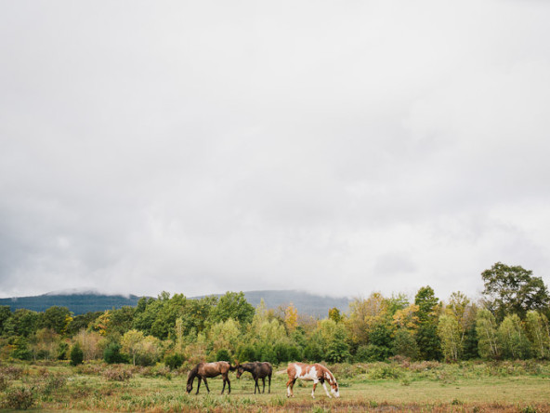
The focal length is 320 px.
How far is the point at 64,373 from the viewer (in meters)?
32.7

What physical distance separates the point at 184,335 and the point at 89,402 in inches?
2336

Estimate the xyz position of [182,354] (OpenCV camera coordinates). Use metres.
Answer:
(-14.39, 23.23, 49.42)

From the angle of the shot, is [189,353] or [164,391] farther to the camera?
[189,353]

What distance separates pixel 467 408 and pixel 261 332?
45.3 m

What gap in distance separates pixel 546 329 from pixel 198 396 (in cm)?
5933

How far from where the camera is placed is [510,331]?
47.2 meters

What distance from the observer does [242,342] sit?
5012cm

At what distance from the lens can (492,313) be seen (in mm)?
60581

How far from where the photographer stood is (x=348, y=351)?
166 feet

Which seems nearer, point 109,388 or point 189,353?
point 109,388

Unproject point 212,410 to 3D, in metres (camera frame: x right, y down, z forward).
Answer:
(-2.68, 8.75, 13.55)

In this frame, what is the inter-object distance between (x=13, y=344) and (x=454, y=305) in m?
87.9

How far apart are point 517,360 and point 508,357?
632 cm

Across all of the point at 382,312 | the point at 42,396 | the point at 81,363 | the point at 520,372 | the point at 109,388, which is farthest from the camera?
the point at 382,312

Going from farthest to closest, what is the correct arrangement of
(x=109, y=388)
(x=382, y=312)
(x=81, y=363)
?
(x=382, y=312) > (x=81, y=363) > (x=109, y=388)

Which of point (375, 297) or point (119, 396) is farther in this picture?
point (375, 297)

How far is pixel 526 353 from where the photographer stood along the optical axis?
145 ft

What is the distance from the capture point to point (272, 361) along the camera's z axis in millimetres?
43132

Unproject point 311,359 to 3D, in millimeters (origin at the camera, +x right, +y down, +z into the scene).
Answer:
(5517, 23261, 48137)

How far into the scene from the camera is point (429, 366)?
3797 centimetres

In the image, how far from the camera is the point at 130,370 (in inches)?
1422

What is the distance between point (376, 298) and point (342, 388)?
4153 centimetres
